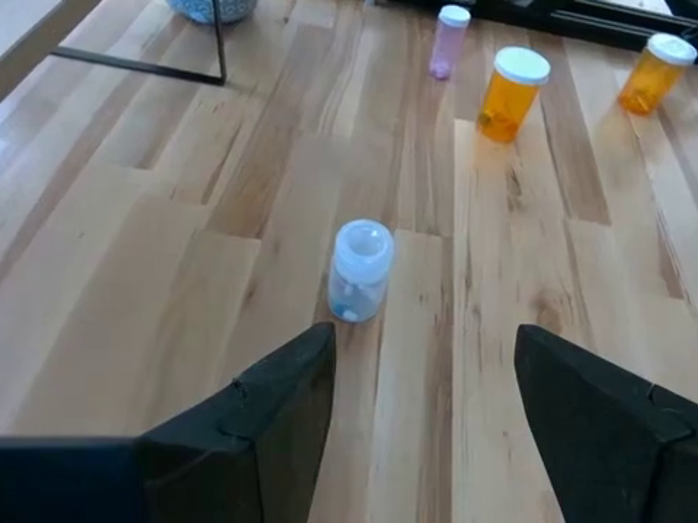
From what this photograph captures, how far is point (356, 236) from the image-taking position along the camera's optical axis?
0.860 ft

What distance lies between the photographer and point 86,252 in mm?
313

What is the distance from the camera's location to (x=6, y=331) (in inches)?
10.95

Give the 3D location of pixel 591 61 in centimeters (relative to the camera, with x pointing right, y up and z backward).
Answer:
(28.1, 23.3, -52.2)

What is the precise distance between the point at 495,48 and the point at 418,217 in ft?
0.927

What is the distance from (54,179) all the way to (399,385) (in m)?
0.275

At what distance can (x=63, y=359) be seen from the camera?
0.893ft

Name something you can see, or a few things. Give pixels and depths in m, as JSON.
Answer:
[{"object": "pink bottle", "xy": [447, 41], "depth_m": 0.440}]

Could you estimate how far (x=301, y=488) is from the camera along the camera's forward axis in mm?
80

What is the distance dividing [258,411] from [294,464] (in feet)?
0.050

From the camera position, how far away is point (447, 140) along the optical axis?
1.354ft

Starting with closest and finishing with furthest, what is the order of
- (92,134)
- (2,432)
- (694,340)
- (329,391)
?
(329,391) → (2,432) → (694,340) → (92,134)

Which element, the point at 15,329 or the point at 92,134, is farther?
the point at 92,134

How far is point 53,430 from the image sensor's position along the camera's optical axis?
251 mm

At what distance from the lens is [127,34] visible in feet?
1.489

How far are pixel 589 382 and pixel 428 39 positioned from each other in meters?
0.512

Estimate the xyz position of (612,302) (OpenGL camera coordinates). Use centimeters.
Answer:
(19.2, -3.0, -32.5)

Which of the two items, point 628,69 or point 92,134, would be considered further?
point 628,69
